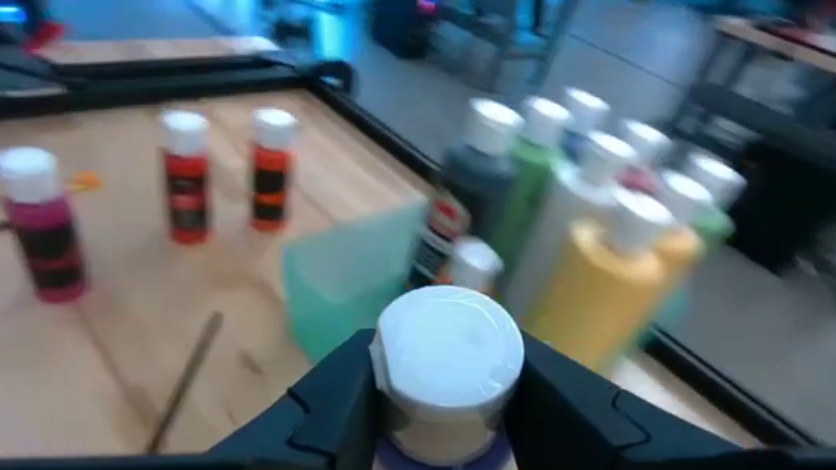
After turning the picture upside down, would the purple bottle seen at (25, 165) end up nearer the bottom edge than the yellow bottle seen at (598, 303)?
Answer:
yes
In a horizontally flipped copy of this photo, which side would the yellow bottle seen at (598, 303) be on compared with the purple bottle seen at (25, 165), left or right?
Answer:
left
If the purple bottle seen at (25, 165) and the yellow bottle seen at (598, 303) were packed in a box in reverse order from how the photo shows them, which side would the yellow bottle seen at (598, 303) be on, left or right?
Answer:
left
